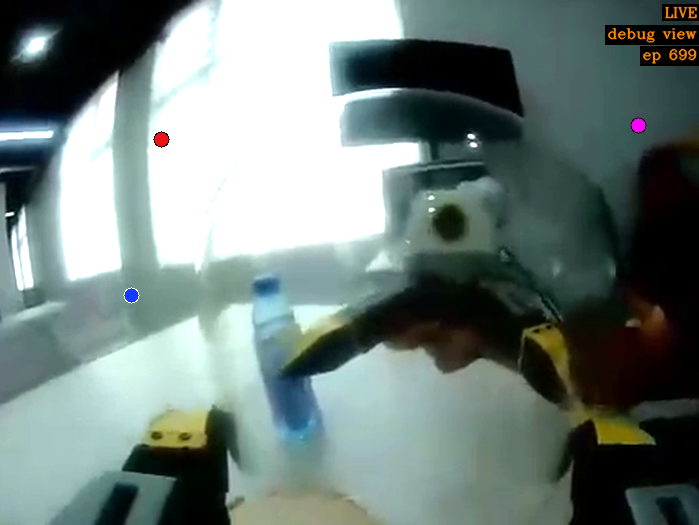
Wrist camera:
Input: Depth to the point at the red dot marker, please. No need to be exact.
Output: about 1.8 m
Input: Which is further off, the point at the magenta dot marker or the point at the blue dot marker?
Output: the point at the blue dot marker
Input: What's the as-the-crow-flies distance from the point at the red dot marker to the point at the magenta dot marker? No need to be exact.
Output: about 2.6 m
